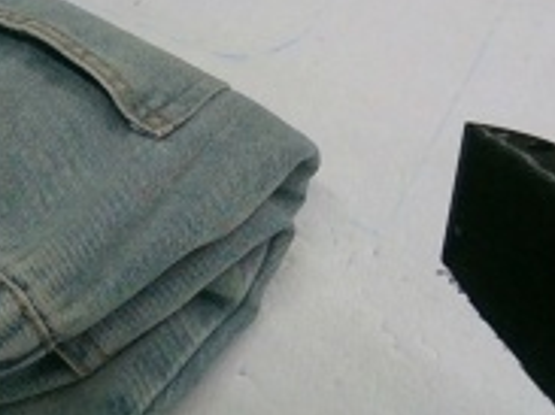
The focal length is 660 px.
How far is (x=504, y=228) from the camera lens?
0.103m

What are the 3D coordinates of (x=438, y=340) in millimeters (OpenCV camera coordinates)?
(49, 42, 217)

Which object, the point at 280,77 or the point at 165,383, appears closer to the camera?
the point at 165,383

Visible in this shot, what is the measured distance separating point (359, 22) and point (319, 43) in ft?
0.084

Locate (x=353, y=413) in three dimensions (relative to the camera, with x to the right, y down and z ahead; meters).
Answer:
(0.021, 0.060, 0.197)

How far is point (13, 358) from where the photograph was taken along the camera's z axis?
148mm

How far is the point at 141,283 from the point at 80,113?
0.193 ft

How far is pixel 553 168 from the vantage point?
9.8cm

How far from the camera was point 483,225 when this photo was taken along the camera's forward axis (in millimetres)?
108

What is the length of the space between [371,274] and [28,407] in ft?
0.386

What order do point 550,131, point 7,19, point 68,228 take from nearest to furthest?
1. point 68,228
2. point 7,19
3. point 550,131

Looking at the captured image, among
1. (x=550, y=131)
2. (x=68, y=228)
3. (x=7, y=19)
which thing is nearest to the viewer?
(x=68, y=228)

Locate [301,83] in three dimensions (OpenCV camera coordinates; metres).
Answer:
(0.009, -0.052, 0.283)

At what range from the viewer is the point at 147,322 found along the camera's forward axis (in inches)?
7.05

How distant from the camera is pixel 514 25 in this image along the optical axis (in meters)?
0.326

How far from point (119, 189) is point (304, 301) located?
74 millimetres

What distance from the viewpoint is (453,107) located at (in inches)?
11.26

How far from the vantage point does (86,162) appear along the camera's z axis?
0.183 metres

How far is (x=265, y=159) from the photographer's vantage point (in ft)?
0.649

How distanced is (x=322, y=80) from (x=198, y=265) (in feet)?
0.425

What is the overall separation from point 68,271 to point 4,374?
0.029 meters

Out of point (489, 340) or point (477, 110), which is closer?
point (489, 340)

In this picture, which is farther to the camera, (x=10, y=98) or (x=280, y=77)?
(x=280, y=77)
